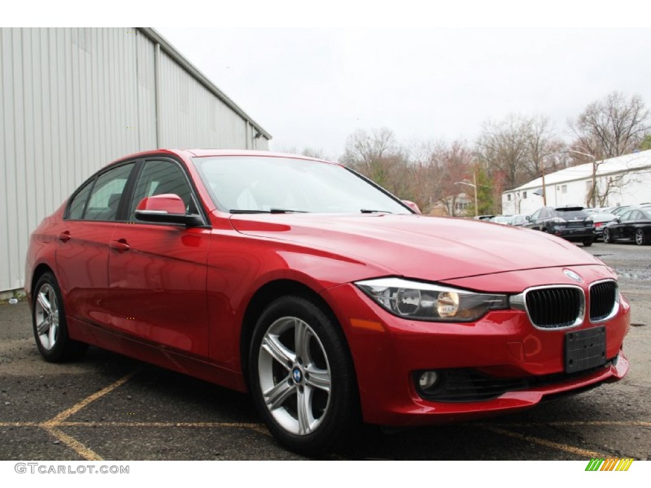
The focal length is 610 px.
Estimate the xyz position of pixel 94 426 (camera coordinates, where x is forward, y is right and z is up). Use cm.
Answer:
(328, -124, -98)

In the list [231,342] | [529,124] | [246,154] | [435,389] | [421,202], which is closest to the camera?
[435,389]

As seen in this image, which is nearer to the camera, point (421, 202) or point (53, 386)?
point (53, 386)

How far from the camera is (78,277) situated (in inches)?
174

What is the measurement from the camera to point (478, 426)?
3143 millimetres

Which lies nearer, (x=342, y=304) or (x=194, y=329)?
(x=342, y=304)

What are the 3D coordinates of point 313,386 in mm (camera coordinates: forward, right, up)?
(2719, -55, -632)

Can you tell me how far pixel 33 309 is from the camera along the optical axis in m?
5.15

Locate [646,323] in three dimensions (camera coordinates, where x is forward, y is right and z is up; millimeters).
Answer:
(6141, 3223, -802)

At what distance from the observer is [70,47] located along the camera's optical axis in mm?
10477

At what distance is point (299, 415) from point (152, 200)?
1.47m

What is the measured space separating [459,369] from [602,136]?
248 ft

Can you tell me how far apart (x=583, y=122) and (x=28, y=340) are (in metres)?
73.6

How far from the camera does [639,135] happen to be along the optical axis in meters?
68.4

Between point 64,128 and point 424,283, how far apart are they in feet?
30.8

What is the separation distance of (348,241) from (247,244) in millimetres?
577

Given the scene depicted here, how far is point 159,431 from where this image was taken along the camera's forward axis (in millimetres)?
3186

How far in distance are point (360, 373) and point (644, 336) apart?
159 inches

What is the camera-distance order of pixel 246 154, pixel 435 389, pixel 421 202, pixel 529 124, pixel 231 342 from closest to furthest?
pixel 435 389
pixel 231 342
pixel 246 154
pixel 421 202
pixel 529 124

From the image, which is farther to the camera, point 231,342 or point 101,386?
point 101,386

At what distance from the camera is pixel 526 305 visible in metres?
2.50

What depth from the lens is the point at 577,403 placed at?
138 inches

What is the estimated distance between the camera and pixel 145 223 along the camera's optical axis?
3.88 meters
